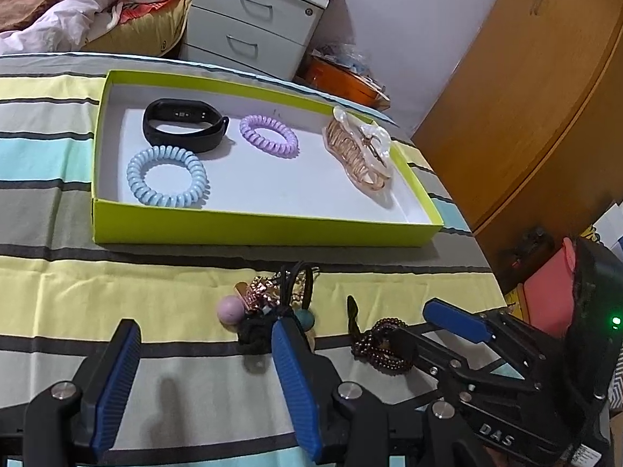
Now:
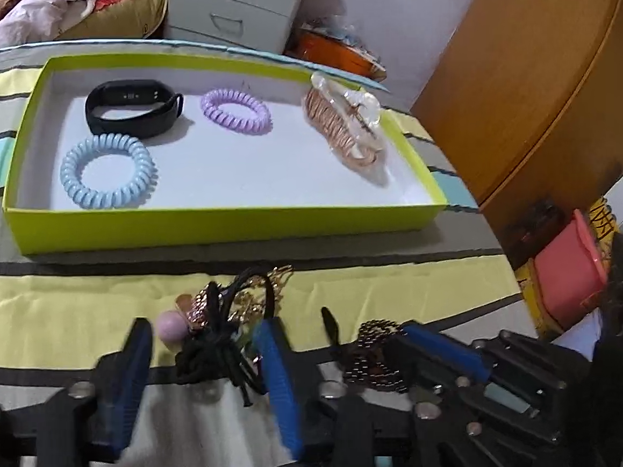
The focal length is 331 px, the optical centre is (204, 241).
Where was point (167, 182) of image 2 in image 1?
[218, 192]
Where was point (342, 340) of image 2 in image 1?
[358, 329]
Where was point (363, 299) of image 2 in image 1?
[374, 299]
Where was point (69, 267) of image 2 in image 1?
[139, 257]
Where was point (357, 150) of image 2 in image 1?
[369, 176]
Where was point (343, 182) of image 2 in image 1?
[357, 203]
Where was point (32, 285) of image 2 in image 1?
[106, 269]
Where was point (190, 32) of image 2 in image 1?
[206, 52]
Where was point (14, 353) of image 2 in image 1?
[91, 328]
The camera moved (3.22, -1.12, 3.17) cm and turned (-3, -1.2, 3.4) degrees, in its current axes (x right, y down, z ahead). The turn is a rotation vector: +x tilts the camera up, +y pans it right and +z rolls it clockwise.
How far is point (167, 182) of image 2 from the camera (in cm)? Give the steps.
Same point in image 1: (218, 192)
Lens distortion: small
Corrected for the turn = (218, 192) rotated by (3, 1.2, -3.4) degrees = (222, 173)
Shift in x = 222 - 167 = 55 px
Pixels from centre = 222 - 204 = 18 px
Depth = (focal length * move right - pixels from centre * move ahead) / shift = (331 * 3.22 - 18 * 3.17) / 55 = (1065.82 - 57.06) / 55 = 1008.76 / 55 = 18.3 cm
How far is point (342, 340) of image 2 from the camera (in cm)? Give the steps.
Same point in image 1: (358, 329)
Lens distortion: too large to triangulate
Depth: about 15.3 cm
